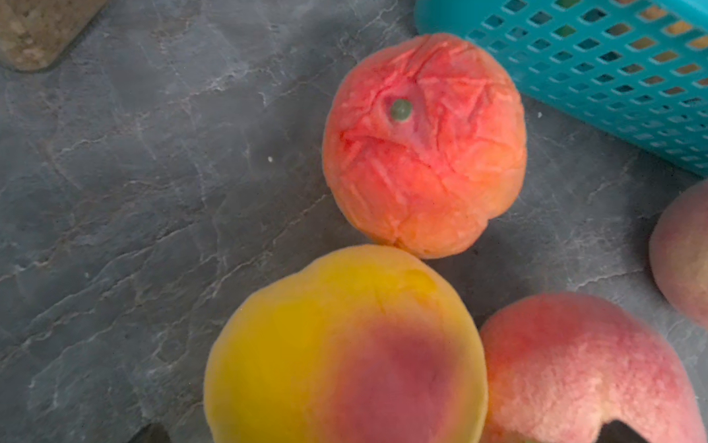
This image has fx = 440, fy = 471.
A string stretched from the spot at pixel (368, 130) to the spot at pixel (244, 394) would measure 72 mm.
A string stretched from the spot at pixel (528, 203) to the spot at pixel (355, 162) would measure 114 mm.
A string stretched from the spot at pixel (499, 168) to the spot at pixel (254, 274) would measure 94 mm.
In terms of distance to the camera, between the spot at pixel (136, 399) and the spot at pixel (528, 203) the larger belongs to the spot at pixel (528, 203).
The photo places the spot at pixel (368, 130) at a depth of 129 mm.
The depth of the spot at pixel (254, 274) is 166 mm.
